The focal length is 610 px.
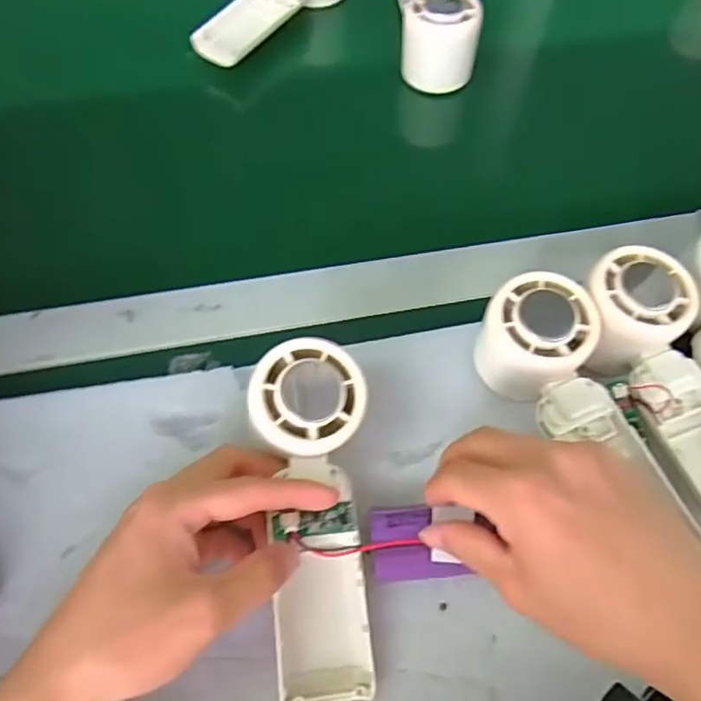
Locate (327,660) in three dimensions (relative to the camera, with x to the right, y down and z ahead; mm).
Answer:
(-10, 143, 280)

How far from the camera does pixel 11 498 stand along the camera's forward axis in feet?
1.056

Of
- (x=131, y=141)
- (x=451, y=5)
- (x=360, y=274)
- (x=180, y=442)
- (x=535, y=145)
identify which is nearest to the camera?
(x=180, y=442)

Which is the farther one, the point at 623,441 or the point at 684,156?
the point at 684,156

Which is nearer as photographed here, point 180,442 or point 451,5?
point 180,442

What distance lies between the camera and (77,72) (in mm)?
700

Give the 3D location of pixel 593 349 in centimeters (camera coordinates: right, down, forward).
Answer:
(12.6, 0.0, 31.4)

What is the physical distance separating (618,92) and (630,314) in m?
0.461

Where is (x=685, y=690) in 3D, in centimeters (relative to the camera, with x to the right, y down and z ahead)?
(11.6, 11.8, 20.9)

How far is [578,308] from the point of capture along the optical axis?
313 millimetres

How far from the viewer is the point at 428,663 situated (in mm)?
288

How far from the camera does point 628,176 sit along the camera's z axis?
0.682 metres

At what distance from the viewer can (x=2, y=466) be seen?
331mm

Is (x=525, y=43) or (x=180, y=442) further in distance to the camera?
(x=525, y=43)

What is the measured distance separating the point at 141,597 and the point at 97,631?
0.019 m

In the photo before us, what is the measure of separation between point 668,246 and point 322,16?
1.183 ft

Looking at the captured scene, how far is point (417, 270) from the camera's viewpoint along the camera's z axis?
400mm

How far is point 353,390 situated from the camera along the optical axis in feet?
0.968

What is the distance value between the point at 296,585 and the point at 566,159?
2.070 feet

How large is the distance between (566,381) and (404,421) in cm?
9.0

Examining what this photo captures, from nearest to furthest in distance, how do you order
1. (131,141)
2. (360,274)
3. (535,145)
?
(360,274) → (131,141) → (535,145)

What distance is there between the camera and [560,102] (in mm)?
721

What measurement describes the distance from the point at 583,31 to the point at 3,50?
60.9 cm
